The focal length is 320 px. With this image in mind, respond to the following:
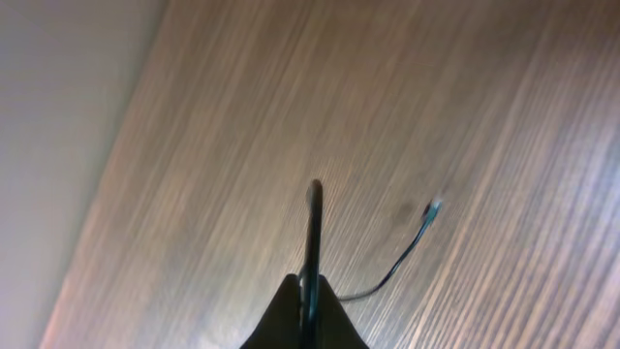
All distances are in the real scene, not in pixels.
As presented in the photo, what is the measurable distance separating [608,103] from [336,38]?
26.4cm

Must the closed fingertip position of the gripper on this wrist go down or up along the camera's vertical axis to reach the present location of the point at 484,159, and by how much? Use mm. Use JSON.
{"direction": "up", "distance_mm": 48}

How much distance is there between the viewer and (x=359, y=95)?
0.350 m

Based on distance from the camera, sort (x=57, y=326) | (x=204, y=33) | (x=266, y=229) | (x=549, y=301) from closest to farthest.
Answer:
(x=549, y=301), (x=266, y=229), (x=204, y=33), (x=57, y=326)

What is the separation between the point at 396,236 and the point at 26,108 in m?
0.491

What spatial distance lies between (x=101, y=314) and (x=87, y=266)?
0.080m

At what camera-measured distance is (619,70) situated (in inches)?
10.31

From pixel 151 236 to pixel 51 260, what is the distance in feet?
0.679

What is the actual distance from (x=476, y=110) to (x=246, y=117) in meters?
0.264

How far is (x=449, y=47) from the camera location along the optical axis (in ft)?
1.043

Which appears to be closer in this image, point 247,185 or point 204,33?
point 247,185

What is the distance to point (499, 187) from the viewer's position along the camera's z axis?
0.285 m

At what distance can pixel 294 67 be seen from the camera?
0.388 m

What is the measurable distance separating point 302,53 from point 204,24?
7.02 inches

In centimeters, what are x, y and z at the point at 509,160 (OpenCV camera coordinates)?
(18.4, -1.2, 28.4)

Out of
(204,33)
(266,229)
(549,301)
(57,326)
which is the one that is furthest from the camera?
(57,326)

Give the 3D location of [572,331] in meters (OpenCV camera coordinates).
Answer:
(0.215, 0.127, 0.252)

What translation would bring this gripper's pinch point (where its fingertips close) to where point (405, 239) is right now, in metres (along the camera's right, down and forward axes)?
(0.098, 0.031, 0.216)

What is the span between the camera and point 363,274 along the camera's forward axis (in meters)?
0.323

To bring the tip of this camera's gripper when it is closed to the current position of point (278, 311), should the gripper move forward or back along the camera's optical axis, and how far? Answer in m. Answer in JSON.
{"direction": "back", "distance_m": 0.027}

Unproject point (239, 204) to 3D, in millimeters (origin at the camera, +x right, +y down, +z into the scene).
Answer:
(-84, 38, 395)

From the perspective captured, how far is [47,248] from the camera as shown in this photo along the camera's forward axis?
0.495m

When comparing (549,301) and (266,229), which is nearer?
(549,301)

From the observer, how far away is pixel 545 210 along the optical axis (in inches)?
10.58

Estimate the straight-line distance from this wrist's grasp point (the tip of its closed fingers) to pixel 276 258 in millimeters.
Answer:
279

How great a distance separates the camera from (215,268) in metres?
0.397

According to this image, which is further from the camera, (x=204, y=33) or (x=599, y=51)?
(x=204, y=33)
